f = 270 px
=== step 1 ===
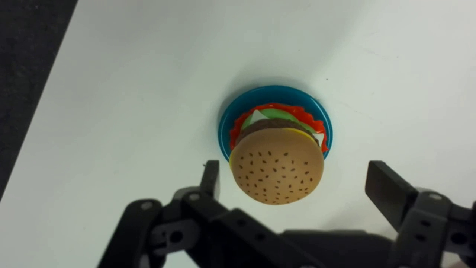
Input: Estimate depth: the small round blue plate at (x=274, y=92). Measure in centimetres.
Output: 22.0 centimeters.
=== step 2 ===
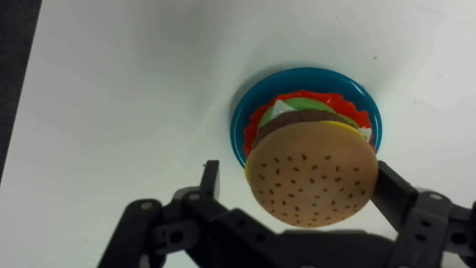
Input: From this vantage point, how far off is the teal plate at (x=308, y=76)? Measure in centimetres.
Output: 16.5 centimeters.
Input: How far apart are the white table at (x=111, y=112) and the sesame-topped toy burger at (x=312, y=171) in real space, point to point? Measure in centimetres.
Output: 16.1 centimeters.
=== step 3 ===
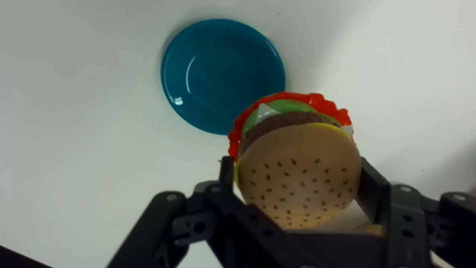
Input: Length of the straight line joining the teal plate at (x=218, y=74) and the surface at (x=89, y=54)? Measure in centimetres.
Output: 10.9 centimeters.
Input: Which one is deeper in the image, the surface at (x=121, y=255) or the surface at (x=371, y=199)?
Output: The surface at (x=371, y=199).
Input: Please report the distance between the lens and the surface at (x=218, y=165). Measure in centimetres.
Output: 28.0 centimeters.
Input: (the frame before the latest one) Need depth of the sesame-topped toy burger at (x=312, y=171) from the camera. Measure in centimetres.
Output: 13.1 centimeters.
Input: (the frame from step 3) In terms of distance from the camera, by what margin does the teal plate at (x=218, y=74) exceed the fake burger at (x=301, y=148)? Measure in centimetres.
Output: 9.1 centimeters.
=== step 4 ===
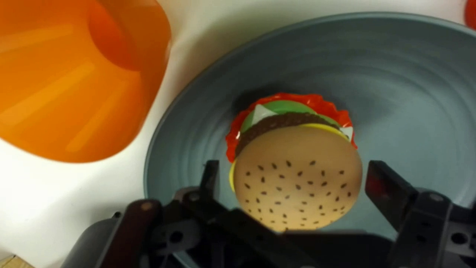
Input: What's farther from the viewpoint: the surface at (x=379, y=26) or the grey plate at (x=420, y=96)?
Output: The grey plate at (x=420, y=96).
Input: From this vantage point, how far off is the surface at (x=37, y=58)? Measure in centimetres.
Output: 13.7 centimeters.
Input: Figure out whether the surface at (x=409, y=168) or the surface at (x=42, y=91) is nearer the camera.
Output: The surface at (x=42, y=91).
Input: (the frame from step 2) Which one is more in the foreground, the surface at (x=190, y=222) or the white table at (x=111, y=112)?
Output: The surface at (x=190, y=222).
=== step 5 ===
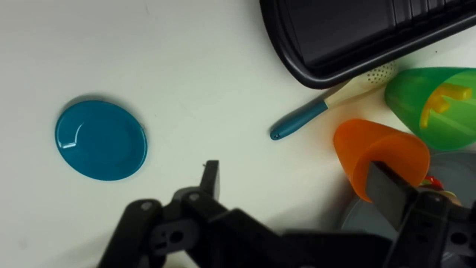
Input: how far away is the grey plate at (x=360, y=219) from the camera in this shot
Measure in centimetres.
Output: 38.7 centimeters.
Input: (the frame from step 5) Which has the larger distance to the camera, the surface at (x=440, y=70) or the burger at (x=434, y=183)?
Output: The burger at (x=434, y=183).
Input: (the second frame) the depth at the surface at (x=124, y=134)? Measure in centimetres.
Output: 22.1 centimeters.
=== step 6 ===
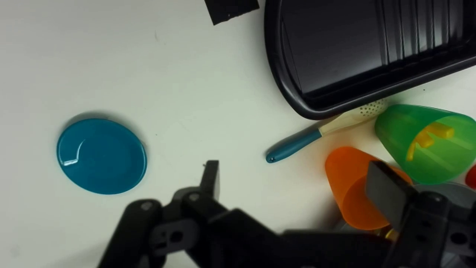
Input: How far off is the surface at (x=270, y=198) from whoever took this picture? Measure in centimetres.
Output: 37.2 centimeters.
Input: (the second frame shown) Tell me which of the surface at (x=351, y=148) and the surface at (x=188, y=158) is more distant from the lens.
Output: The surface at (x=188, y=158).
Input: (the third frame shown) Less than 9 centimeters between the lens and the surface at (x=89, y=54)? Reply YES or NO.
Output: NO.
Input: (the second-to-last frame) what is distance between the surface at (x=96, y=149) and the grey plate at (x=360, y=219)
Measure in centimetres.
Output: 36.1 centimeters.
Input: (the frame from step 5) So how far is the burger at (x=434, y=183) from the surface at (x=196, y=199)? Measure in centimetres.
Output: 37.7 centimeters.
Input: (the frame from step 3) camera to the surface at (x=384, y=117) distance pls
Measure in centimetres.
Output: 23.2 centimeters.
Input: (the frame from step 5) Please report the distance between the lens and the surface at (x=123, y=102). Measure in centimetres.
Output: 30.1 centimeters.
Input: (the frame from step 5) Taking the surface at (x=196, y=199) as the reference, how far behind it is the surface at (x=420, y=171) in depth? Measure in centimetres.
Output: 11.6 centimeters.
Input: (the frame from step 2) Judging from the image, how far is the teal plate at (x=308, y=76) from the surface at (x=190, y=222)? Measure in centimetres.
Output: 10.9 centimeters.
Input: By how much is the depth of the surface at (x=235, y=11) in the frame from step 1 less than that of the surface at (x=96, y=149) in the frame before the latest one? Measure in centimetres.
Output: 11.4 centimeters.
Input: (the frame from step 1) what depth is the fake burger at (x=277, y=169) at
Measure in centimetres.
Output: 18.5 centimeters.
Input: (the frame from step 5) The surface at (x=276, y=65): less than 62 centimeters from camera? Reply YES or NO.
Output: YES.
